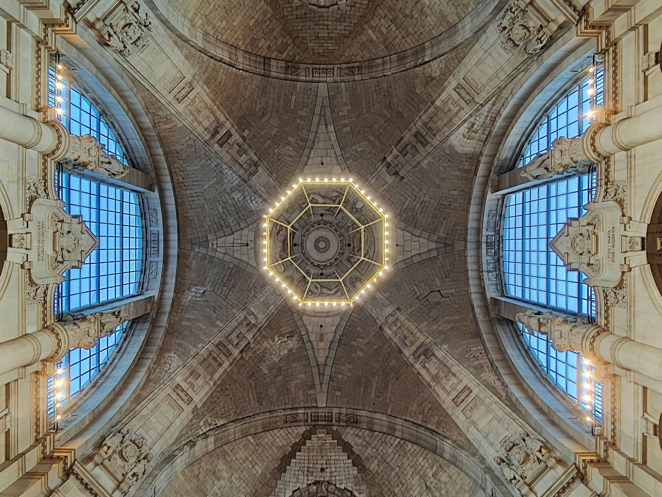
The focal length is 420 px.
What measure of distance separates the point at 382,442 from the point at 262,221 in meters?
9.94

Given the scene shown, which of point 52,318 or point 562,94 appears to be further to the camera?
point 562,94

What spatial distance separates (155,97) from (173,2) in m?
3.21

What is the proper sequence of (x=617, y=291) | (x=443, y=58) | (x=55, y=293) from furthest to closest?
(x=443, y=58) > (x=55, y=293) > (x=617, y=291)

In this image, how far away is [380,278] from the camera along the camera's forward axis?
17402 mm

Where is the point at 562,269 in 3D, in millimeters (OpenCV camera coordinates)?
(7811, 721, 14347)

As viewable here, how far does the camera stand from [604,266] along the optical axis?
10.5 meters

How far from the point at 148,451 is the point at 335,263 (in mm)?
9324

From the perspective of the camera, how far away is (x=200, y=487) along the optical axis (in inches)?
615

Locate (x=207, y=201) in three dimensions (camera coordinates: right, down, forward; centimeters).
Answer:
(-505, -190, 1727)

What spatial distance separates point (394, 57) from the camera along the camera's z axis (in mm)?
16108

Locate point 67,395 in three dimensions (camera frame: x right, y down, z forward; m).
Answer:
(-8.46, 4.72, 13.61)

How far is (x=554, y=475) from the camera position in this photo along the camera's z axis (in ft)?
39.2

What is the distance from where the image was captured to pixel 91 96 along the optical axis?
14495 millimetres

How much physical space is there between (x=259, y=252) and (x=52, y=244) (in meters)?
7.89

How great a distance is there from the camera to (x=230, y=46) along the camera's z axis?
51.4 ft

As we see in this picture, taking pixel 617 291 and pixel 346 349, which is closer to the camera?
pixel 617 291

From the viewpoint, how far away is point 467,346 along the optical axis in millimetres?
16638

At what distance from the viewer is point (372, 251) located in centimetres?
1768

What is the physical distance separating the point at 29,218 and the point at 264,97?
9372 millimetres

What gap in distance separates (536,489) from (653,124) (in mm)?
10147

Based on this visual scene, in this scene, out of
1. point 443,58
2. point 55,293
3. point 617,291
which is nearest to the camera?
point 617,291

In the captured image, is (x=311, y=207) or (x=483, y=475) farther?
(x=311, y=207)
